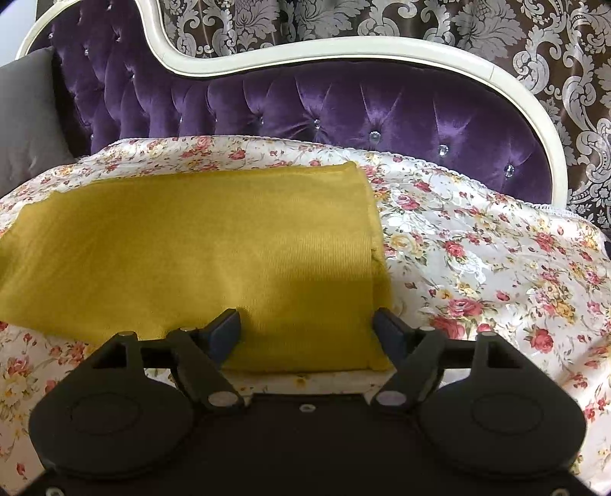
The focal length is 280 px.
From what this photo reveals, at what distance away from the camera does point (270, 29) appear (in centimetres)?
37.0

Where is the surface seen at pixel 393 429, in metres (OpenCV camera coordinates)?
(0.017, 0.036, 0.046)

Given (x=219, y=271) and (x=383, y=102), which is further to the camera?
(x=383, y=102)

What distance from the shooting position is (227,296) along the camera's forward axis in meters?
0.158

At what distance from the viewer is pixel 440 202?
275 mm

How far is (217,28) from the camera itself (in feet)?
1.368

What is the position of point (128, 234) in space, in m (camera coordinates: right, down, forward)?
(-0.151, -0.011, 0.205)

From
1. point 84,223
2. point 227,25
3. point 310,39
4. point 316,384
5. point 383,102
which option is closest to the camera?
point 316,384

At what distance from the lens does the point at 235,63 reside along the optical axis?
1.342 feet

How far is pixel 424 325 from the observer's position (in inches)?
5.64

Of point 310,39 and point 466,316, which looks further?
point 310,39

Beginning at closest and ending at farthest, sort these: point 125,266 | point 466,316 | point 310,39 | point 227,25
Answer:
1. point 466,316
2. point 125,266
3. point 310,39
4. point 227,25

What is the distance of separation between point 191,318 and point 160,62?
0.591m

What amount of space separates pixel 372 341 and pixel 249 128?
1.282ft

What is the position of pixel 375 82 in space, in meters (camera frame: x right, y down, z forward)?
(0.089, -0.218, 0.323)

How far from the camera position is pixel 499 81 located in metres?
0.268

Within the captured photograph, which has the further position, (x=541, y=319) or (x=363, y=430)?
(x=541, y=319)

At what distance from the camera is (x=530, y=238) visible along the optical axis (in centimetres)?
24.8

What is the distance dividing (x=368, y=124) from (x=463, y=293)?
264mm

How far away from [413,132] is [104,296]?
0.370 m

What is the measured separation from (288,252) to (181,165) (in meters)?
0.250

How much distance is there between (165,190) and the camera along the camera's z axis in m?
0.266

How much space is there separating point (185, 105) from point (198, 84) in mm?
48
